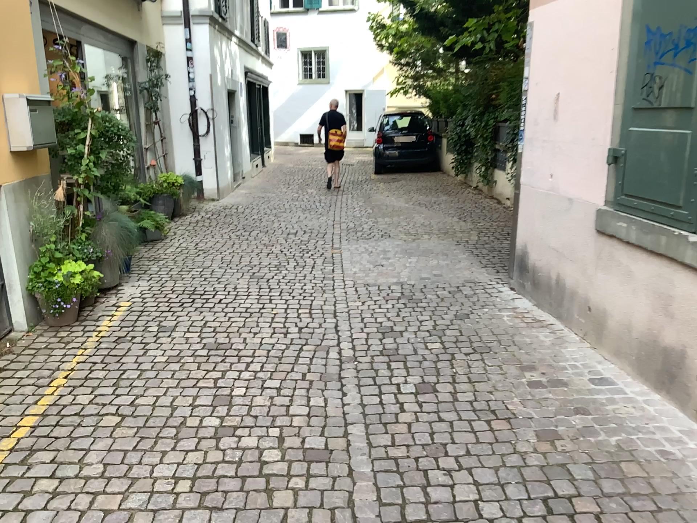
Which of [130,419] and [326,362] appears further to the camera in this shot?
[326,362]

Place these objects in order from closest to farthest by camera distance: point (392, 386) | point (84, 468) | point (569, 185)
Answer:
point (84, 468) < point (392, 386) < point (569, 185)

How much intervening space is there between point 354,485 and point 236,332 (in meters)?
1.84

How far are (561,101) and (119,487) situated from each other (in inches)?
138

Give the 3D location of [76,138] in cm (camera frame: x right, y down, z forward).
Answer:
(-205, -95, 447)

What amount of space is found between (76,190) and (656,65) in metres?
3.92

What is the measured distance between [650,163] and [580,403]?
129 centimetres

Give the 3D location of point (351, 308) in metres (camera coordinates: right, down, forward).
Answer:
(0.07, 0.36, 4.53)

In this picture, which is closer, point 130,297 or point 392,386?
point 392,386

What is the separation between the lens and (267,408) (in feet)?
9.71

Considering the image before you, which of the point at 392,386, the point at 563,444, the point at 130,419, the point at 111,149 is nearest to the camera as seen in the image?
the point at 563,444

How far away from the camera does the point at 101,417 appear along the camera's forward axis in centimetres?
286

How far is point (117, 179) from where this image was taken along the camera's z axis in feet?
15.4

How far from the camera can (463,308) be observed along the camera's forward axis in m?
4.48

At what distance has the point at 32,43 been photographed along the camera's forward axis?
4094 millimetres

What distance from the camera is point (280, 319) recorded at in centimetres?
425

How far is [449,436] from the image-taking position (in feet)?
8.91

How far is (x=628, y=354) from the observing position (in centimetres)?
324

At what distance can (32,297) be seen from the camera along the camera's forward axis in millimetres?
4004

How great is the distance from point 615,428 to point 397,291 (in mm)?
2411

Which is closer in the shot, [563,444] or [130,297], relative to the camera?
[563,444]

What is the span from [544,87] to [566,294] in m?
1.50

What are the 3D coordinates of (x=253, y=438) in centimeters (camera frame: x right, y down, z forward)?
(-41, 82, 268)
